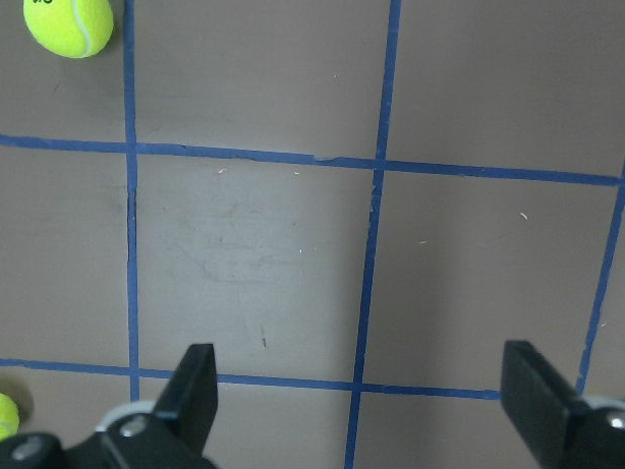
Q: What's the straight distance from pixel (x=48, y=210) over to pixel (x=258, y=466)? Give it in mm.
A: Roughly 350 millimeters.
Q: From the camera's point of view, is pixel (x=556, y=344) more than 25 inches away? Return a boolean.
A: False
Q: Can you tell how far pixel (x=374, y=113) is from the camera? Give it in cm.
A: About 45.2 centimeters.
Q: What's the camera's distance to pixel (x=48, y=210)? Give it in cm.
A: About 47.5 centimeters.
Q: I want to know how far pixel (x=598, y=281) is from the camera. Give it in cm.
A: Looks like 47.5 centimeters.
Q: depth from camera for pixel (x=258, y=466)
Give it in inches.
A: Close to 20.5 inches.
